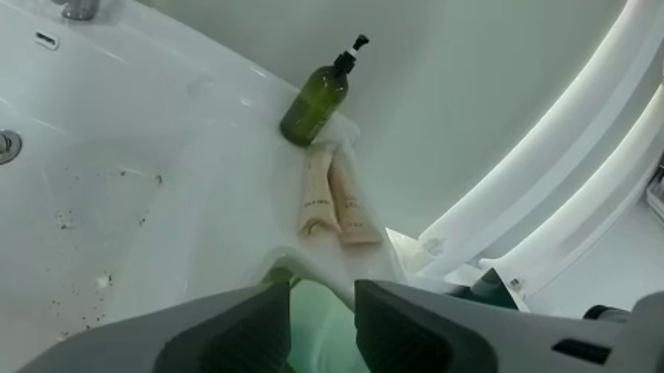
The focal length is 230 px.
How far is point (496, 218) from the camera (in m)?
0.822
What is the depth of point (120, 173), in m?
0.206
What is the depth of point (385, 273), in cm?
23.2
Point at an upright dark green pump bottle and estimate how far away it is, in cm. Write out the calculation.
Pixel: (318, 102)
Edges: (289, 139), (364, 35)
Apparent size = sqrt((364 - 289)^2 + (139 - 35)^2) = 128 px
Real size ≈ 18.1 cm
Depth = focal length * real size / apparent size = 230 * 18.1 / 128 = 32.5 cm
